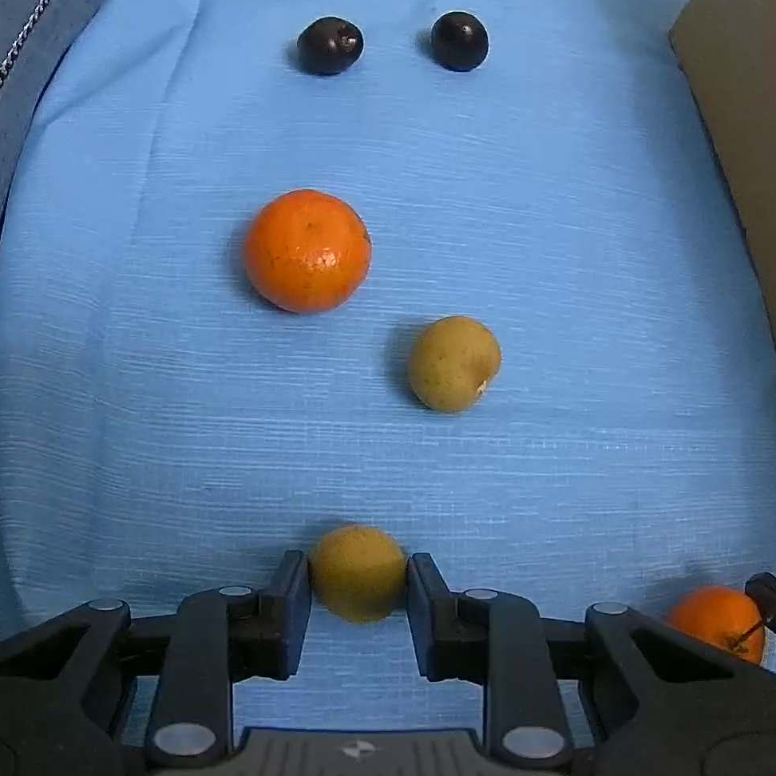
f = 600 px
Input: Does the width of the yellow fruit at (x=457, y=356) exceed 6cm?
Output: No.
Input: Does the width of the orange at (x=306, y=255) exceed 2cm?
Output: Yes.
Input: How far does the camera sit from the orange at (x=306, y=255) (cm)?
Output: Its depth is about 16.6cm.
